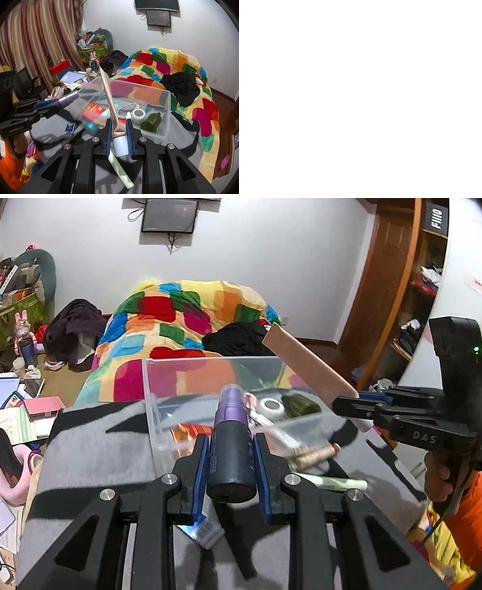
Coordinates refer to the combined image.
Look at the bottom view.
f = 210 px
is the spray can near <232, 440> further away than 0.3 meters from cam No
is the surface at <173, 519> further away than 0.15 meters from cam No
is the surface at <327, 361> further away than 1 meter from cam Yes
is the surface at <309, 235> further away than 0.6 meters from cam Yes
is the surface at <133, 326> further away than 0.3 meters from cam Yes
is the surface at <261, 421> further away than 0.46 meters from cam No
